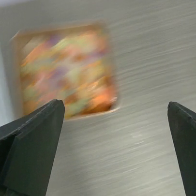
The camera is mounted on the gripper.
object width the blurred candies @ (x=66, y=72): 20 cm
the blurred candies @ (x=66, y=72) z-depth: 42 cm
